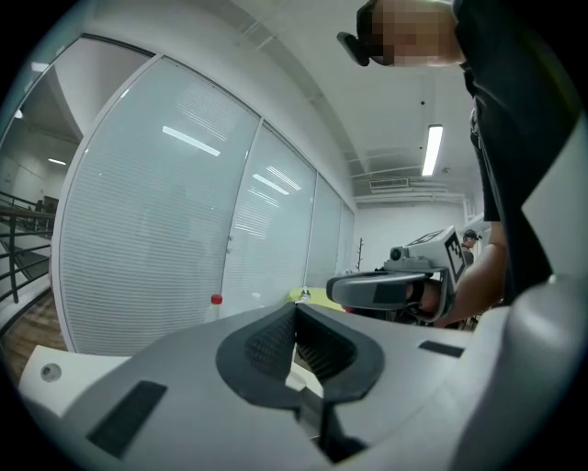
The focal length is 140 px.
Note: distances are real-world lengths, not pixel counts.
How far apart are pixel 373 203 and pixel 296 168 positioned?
2.961 meters

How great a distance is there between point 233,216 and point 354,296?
105.0 centimetres

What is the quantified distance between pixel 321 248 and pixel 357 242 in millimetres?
1938

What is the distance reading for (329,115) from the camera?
203.3 centimetres

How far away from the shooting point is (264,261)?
49.72 inches

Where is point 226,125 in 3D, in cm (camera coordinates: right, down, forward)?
(-54.5, -89.8, 89.1)

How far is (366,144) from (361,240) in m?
2.331

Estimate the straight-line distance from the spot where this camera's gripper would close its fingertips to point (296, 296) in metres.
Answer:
1.443

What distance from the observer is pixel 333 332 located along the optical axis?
6.8 cm

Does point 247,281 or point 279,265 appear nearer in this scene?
point 247,281

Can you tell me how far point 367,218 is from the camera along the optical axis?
3.558 m

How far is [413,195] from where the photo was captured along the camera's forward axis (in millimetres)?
2598

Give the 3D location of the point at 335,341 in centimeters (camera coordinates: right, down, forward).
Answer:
(2.3, 5.9, 6.4)

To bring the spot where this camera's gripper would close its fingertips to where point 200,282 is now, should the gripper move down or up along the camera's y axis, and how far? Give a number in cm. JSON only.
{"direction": "down", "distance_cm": 27.4}

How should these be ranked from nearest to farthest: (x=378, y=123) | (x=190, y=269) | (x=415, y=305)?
1. (x=415, y=305)
2. (x=190, y=269)
3. (x=378, y=123)

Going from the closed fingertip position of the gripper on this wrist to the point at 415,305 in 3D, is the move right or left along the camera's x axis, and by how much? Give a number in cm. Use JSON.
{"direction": "right", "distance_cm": 13.2}

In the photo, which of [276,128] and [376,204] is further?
[376,204]

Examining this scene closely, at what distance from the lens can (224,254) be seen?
968 millimetres

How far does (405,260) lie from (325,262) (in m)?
2.204

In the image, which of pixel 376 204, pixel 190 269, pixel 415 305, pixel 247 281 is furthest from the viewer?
pixel 376 204

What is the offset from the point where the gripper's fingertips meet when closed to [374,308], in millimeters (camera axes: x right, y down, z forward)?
(73, 20, 9)

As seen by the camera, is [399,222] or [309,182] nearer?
[309,182]

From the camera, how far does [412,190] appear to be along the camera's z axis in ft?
8.511

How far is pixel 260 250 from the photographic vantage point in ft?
4.033

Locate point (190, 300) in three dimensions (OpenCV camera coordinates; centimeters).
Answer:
(-69.9, 44.2, 76.8)

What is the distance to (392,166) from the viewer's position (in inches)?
106.45

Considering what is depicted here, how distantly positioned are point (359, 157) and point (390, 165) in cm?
80.9
